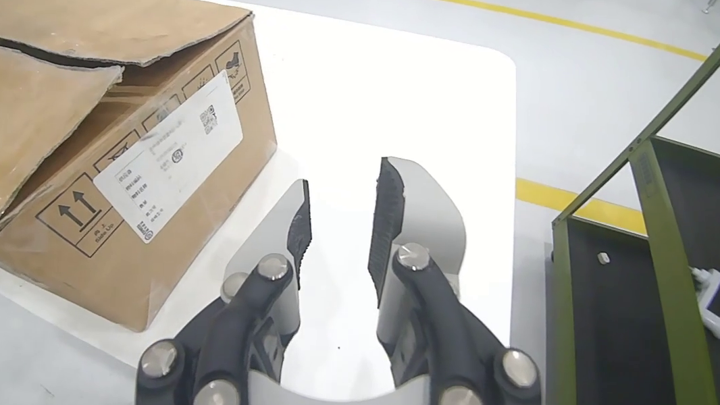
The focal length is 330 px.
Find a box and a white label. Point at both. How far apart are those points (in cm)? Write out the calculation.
Box: pixel (98, 125), depth: about 18.6 cm
White label: pixel (150, 183), depth: about 22.5 cm
Gap across the image: about 3.5 cm
Depth gap = 22.5 - 18.6 = 3.9 cm
Distance = sqrt(gap across the image^2 + depth gap^2) = sqrt(3.5^2 + 3.9^2) = 5.2 cm
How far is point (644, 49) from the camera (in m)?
1.834
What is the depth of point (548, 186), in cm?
116.5
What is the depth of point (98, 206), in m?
0.193
